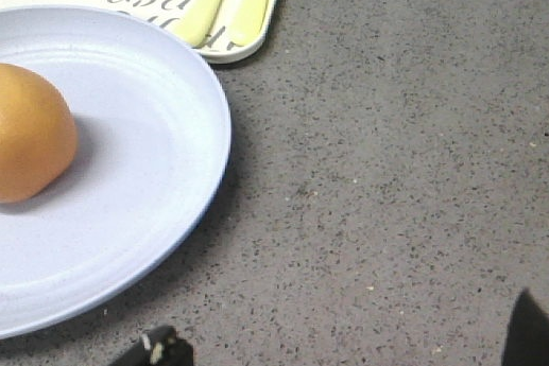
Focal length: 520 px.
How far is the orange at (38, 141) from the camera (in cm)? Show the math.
Actual size ~ 6.0 cm
Opposite edges: (38, 74), (38, 192)
Size in the image = 192 - 74 = 118 px
Depth = focal length * actual size / size in the image = 520 * 6.0 / 118 = 26.4 cm
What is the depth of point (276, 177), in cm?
31.2
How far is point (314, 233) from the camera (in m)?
0.29
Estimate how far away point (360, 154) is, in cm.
32.5
